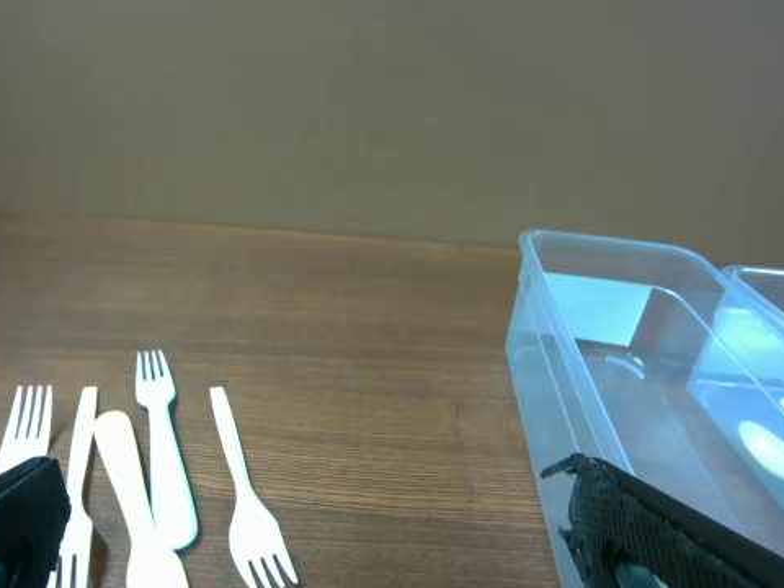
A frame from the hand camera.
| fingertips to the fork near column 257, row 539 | 3.2 centimeters left, 15.8 centimeters down and 11.6 centimeters forward. |
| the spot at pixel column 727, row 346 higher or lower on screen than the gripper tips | Higher. |
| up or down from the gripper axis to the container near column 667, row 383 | Down. |
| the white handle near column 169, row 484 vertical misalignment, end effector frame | 15.1 centimeters down. |
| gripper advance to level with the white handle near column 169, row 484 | 14.6 centimeters. |
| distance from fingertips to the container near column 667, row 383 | 41.6 centimeters. |
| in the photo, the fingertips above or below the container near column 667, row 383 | Below. |
